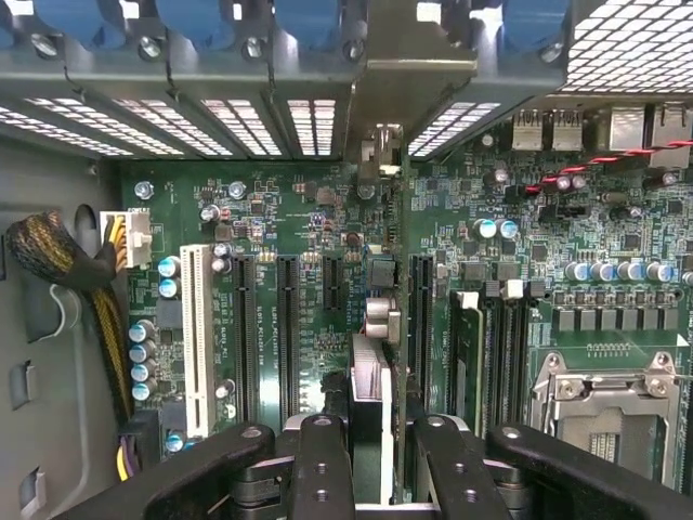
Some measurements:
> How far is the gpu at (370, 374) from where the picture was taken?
12.8 centimeters
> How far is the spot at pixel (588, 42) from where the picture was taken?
11.6 centimeters
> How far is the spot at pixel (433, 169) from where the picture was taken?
19.6 centimeters
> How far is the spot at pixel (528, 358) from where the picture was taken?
20.8 centimeters
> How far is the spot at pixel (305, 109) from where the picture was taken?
10.9 centimeters
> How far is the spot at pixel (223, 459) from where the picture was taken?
9.1 centimeters
